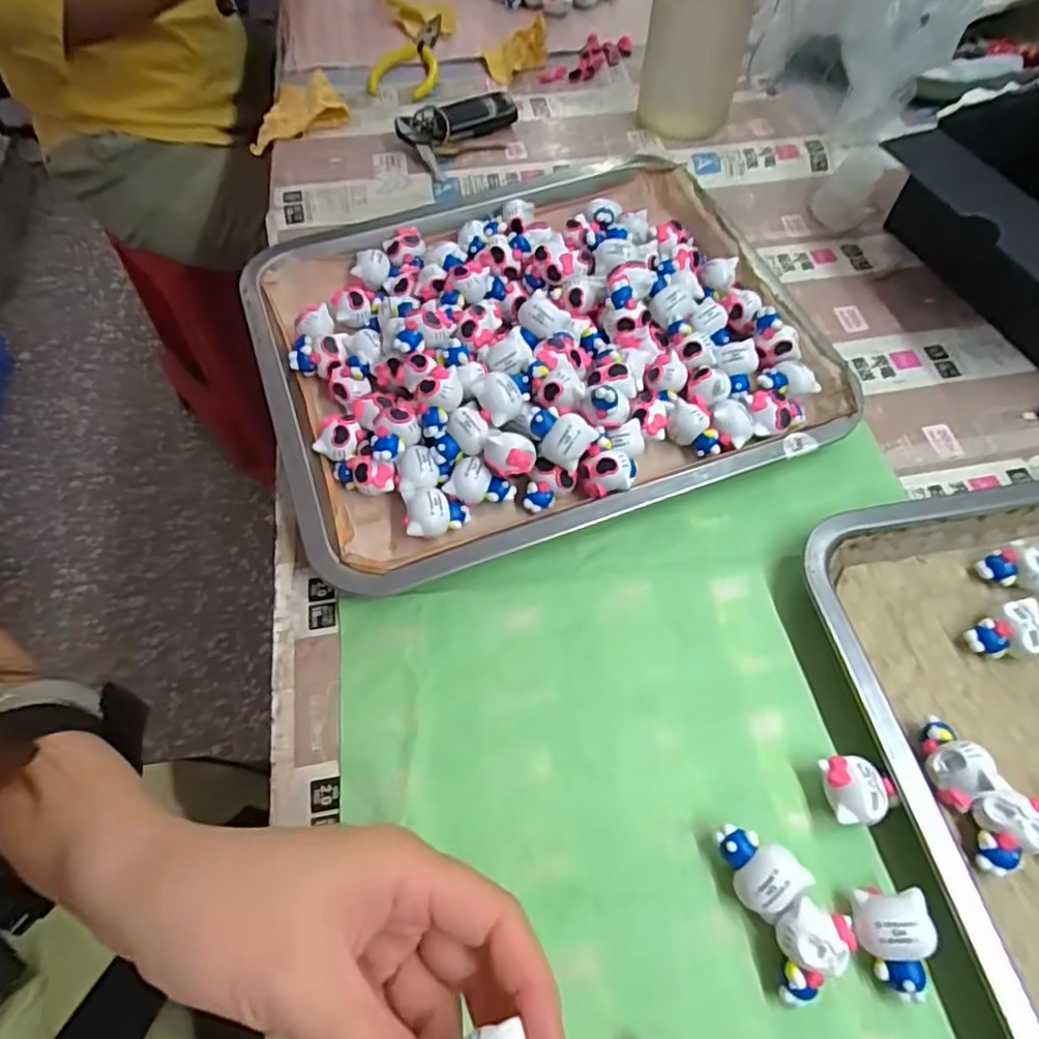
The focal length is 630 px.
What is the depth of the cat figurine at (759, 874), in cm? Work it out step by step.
Edges: (718, 831), (791, 903)
True span parallel to the image plane ≈ 4.0 cm
Span in the image = √((791 − 718)² + (903 − 831)²) = 103 px
Depth = focal length × true span / span in the image = 630 × 4.0 / 103 = 24.5 cm
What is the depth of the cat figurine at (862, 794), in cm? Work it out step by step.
Edges: (823, 790), (895, 790)
True span parallel to the image plane ≈ 3.0 cm
Span in the image = 895 − 823 = 72 px
Depth = focal length × true span / span in the image = 630 × 3.0 / 72 = 26.2 cm
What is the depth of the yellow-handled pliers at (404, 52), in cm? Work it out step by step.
Edges: (424, 21), (423, 99)
True span parallel to the image plane ≈ 6.3 cm
Span in the image = √((424 − 423)² + (99 − 21)²) = 78 px
Depth = focal length × true span / span in the image = 630 × 6.3 / 78 = 50.9 cm
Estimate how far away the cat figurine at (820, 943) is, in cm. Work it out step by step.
Edges: (805, 894), (805, 1005)
True span parallel to the image plane ≈ 4.0 cm
Span in the image = 1005 − 894 = 111 px
Depth = focal length × true span / span in the image = 630 × 4.0 / 111 = 22.7 cm
